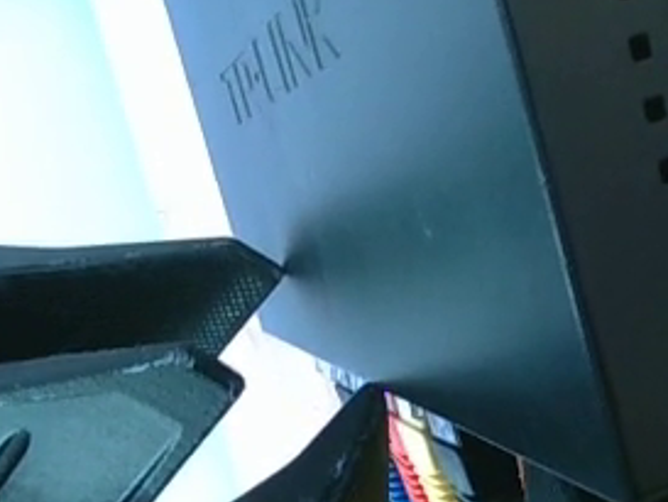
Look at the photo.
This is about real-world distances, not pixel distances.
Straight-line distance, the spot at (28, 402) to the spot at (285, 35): 2.8 inches.
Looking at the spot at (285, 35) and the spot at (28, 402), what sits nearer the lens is the spot at (285, 35).
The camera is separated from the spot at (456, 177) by 3.4 inches.
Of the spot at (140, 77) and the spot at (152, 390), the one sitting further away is the spot at (140, 77).
